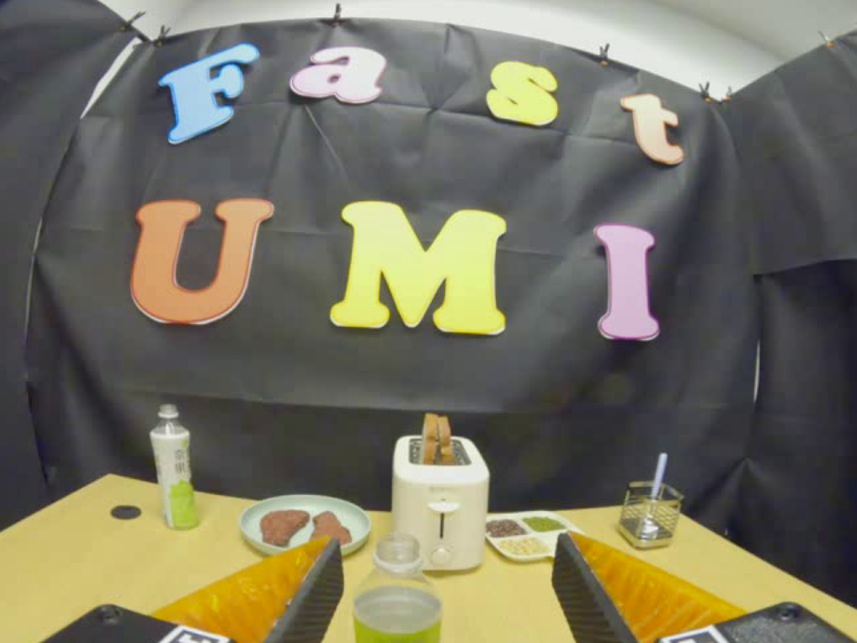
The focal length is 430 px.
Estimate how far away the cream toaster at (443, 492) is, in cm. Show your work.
Real size ≈ 12.2 cm
Opposite edges: (392, 492), (488, 492)
Apparent size = 488 − 392 = 96 px
Distance from the camera = focal length × real size / apparent size = 430 × 12.2 / 96 = 54.6 cm
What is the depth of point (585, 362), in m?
0.871
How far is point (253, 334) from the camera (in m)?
0.752
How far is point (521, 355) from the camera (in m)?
0.847
